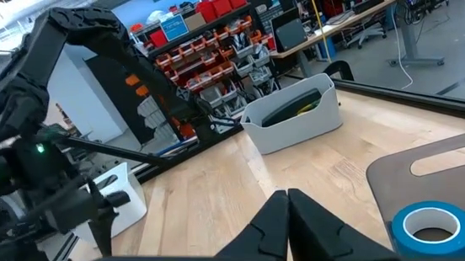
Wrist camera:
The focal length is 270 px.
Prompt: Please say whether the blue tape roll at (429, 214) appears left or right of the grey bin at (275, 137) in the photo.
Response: right

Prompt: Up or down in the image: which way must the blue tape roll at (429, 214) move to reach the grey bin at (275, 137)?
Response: up

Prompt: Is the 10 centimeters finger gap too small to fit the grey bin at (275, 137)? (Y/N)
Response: Y

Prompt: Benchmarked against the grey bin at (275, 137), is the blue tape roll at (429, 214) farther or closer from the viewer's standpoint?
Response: closer

